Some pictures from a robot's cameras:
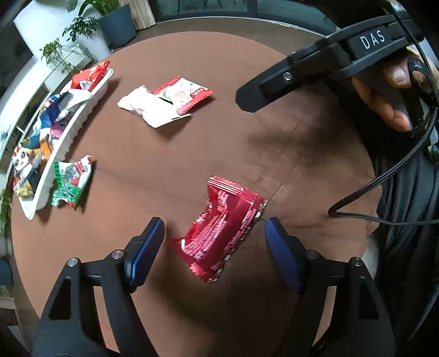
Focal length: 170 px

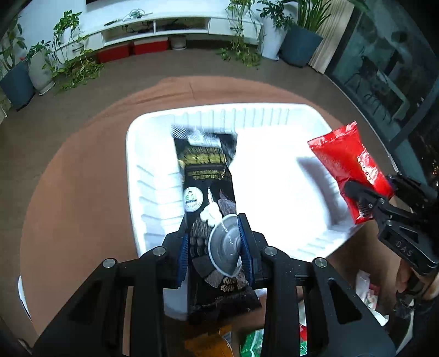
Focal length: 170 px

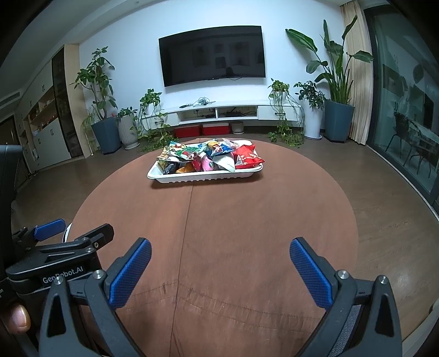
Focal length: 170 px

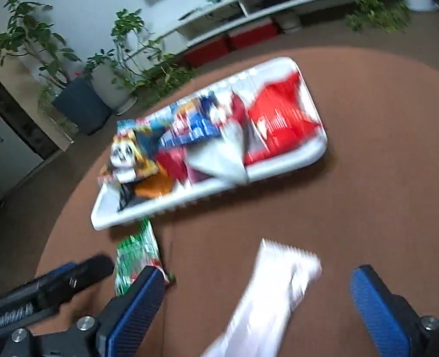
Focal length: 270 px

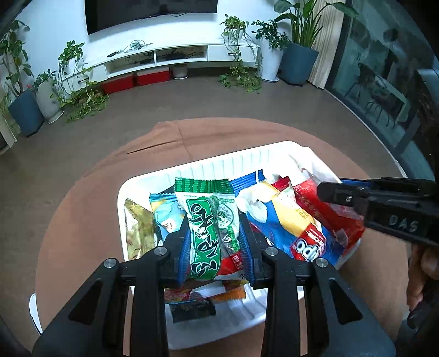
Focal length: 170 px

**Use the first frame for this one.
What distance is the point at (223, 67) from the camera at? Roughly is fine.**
The point at (223, 67) appears at a camera distance of 23 cm.

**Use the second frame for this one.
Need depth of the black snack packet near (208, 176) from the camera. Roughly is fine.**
The picture puts the black snack packet near (208, 176) at a depth of 13 cm.

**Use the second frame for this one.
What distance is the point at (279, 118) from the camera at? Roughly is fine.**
From where the picture was taken, the point at (279, 118) is about 27 cm away.

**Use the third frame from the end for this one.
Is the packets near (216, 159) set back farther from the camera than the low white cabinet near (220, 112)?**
nope

